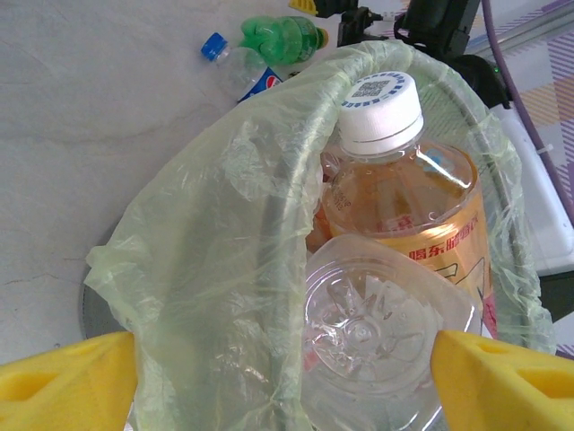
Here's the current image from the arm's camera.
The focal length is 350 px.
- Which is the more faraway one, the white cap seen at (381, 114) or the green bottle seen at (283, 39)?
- the green bottle
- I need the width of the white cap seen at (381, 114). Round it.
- approximately 0.03 metres
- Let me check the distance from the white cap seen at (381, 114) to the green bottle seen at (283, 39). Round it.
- approximately 0.39 metres
